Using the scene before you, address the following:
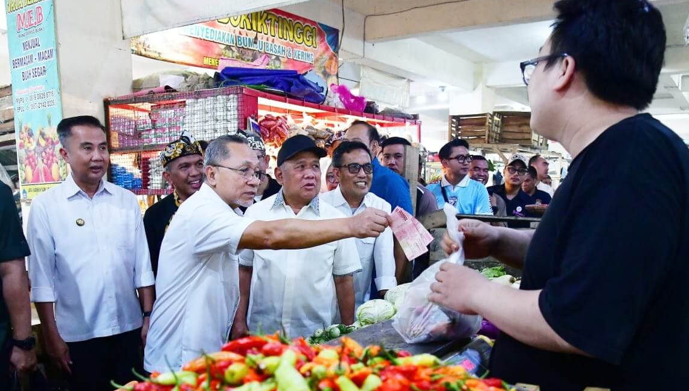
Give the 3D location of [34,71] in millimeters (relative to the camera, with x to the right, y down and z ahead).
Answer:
(-3251, -1304, 5178)

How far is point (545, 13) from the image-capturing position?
23.7 ft

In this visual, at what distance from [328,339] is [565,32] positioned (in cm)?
198

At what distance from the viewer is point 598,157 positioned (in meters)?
1.23

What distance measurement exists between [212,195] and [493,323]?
1769 mm

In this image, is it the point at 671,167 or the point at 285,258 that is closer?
the point at 671,167

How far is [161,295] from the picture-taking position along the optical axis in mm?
2708

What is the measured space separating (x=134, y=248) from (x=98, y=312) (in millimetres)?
476

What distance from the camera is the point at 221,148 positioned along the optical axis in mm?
2736

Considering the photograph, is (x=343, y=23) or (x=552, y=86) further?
(x=343, y=23)

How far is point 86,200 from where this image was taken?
328cm

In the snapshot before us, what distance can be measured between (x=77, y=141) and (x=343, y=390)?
286 cm

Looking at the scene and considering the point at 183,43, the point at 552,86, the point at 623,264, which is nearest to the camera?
the point at 623,264

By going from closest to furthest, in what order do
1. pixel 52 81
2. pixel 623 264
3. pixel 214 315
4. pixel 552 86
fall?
pixel 623 264 < pixel 552 86 < pixel 214 315 < pixel 52 81

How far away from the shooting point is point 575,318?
1.15 meters

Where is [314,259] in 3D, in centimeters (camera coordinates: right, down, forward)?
(-19, 40, 306)

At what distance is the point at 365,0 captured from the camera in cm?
841

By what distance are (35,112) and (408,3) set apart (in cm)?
592

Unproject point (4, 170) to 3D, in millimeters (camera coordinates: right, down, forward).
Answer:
(-5130, -372, 7422)

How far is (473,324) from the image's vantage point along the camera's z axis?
1.90 meters

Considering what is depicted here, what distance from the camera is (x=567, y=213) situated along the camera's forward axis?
126 centimetres

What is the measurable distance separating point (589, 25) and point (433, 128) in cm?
2601

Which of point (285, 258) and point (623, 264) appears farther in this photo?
point (285, 258)
